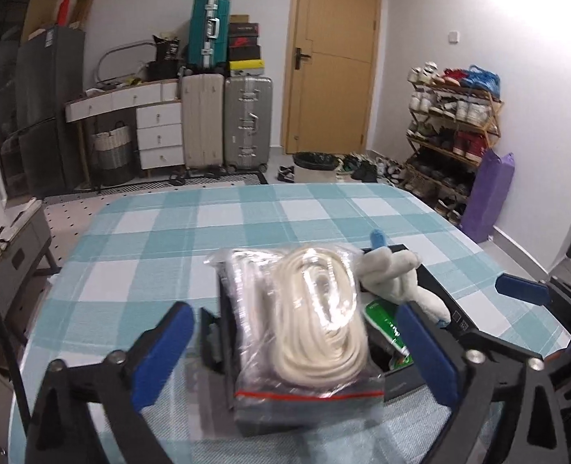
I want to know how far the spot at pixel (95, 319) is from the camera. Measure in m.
Around 0.203 m.

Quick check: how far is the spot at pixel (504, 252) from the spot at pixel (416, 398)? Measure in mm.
Around 1564 mm.

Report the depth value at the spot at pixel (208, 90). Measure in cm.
Around 148.9 cm.

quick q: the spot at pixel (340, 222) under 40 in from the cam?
Yes.

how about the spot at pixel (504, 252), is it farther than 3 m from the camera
No.

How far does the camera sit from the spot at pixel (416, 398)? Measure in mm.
Around 160 mm.

